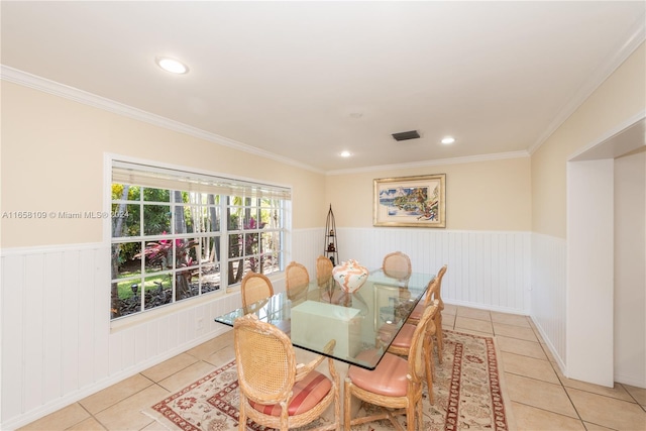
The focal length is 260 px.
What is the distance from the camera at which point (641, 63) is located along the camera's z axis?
1451mm

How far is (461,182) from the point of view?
14.2 feet

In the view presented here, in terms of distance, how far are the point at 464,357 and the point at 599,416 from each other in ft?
3.16

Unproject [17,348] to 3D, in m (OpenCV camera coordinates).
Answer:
(-2.13, 0.93, 1.81)

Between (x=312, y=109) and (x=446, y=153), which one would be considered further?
(x=446, y=153)

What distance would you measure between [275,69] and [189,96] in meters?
0.88

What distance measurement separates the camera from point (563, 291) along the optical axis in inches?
97.6

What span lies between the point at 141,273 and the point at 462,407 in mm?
3107

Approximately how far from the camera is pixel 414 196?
464 centimetres

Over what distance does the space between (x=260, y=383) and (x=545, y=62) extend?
262 centimetres

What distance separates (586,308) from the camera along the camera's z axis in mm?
2305

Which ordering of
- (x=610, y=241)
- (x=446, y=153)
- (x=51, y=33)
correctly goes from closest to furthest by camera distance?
(x=51, y=33) < (x=610, y=241) < (x=446, y=153)

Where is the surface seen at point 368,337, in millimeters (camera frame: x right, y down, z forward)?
(324, 861, 1834)

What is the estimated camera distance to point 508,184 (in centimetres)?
403

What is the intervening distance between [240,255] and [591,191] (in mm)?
3870

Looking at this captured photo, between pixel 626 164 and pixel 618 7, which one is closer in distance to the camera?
pixel 618 7

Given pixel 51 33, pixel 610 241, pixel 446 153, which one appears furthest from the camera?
pixel 446 153

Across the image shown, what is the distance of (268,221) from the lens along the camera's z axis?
167 inches

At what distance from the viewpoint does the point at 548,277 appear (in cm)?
297

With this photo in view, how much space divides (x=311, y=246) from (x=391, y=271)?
5.88 ft

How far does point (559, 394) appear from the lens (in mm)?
2154

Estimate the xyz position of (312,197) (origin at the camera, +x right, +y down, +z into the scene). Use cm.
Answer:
(-21, -36, 515)

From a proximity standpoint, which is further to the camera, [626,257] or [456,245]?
[456,245]
